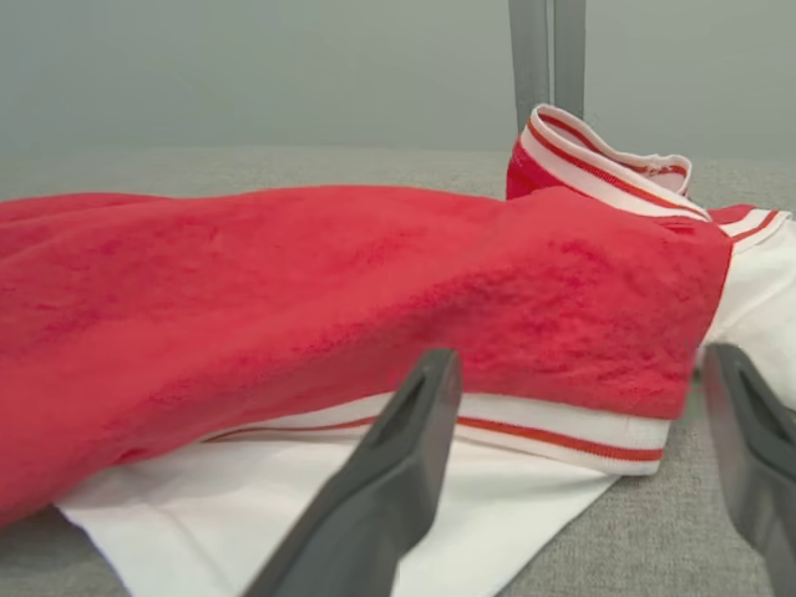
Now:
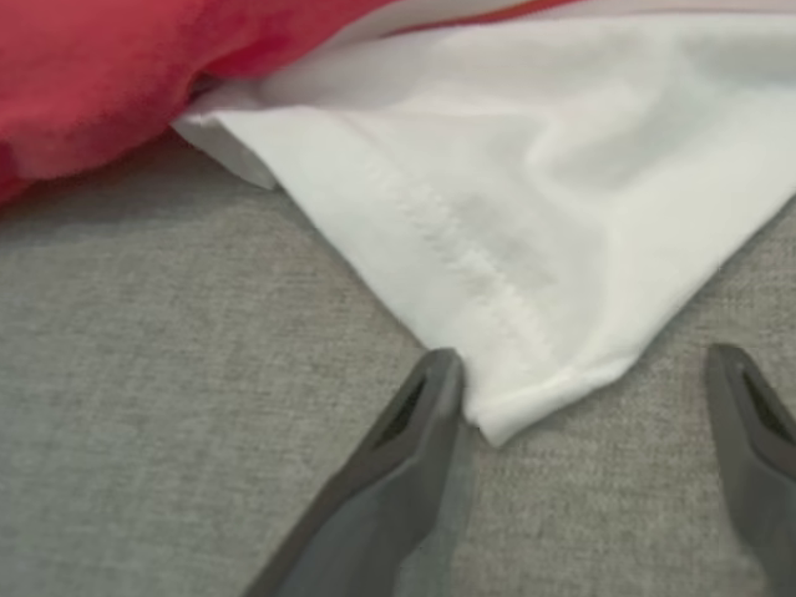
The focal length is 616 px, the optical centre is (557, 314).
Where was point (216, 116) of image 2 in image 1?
[89, 507]
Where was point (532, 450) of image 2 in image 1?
out of view
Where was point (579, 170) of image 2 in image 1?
hidden
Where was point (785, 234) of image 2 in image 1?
out of view
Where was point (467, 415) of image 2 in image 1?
out of view
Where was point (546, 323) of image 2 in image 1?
out of view
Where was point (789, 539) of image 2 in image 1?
on the gripper
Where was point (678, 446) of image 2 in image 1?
out of view
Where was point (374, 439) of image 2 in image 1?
on the gripper
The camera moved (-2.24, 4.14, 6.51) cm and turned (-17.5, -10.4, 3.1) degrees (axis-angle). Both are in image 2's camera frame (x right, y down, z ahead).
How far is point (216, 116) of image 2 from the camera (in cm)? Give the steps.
Same point in image 1: (89, 507)
Lens distortion: too large to triangulate
Estimated depth ≈ 11.7 cm
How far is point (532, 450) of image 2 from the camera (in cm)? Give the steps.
Same point in image 1: out of view, so can't triangulate
Estimated depth ≈ 9.4 cm
